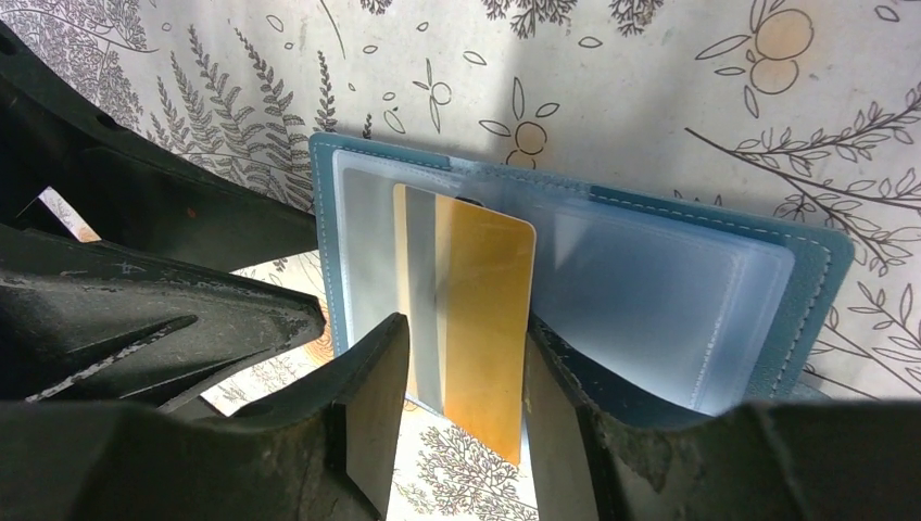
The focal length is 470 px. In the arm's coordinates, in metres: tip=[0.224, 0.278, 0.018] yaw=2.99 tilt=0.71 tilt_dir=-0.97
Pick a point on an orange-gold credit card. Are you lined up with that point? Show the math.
Orange-gold credit card: at (483, 315)
Where the gripper would land if lowered vertically: (467, 319)
Gap right in the image ≈ 0.005 m
Gap up in the image ≈ 0.004 m
Image right, in the arm's axes = (cos(yaw), sin(yaw)) = (cos(2.99), sin(2.99)) = (-0.989, 0.151)
Image up, in the arm's axes = (-sin(yaw), cos(yaw)) = (-0.151, -0.989)
Move = gap right × image right + gap up × image up = 0.005 × (-0.989, 0.151) + 0.004 × (-0.151, -0.989) = (-0.006, -0.003) m
Target = tip + move = (0.224, 0.278) + (-0.006, -0.003) = (0.218, 0.275) m
Distance to move = √((-0.006)² + (-0.003)²) = 0.007 m
Lined up (within 0.02 m)? 0.007 < 0.02, so yes
